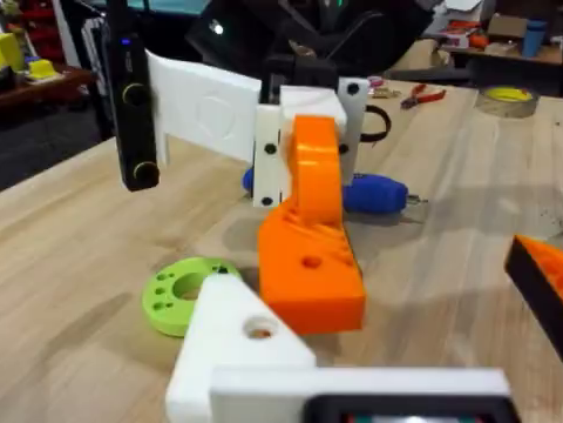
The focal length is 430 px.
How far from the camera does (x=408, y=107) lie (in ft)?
2.65

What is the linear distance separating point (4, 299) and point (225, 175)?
11.64 inches

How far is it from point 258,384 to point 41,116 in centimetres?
400.1

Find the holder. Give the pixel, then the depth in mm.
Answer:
(235, 342), 129 mm

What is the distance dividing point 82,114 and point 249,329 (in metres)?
3.81

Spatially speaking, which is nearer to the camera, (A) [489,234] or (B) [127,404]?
(B) [127,404]

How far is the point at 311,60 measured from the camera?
262 millimetres

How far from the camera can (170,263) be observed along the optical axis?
1.494ft

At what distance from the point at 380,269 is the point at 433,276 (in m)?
0.05

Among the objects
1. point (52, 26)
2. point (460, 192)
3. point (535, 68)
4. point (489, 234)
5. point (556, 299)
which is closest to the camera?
point (556, 299)

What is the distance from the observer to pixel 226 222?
0.52 meters

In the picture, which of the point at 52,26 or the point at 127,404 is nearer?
the point at 127,404

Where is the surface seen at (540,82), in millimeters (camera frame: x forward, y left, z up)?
(1813, -1141, 567)

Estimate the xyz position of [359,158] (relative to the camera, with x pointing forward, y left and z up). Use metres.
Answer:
(0.638, -0.118, 0.080)

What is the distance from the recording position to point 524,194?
1.728 feet

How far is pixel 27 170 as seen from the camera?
2725 mm

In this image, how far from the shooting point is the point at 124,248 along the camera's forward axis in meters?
0.48

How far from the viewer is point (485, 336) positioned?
347mm
